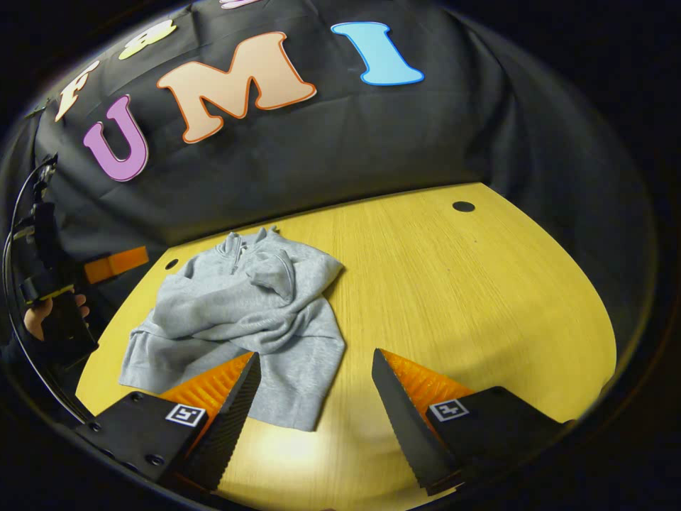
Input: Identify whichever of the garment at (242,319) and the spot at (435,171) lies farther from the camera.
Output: spot at (435,171)
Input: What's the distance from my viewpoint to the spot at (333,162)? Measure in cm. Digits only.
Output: 54.5
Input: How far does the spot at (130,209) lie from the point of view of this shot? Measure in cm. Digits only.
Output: 52.8
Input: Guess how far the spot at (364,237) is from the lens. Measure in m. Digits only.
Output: 0.475
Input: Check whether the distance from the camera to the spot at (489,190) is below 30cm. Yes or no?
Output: No.
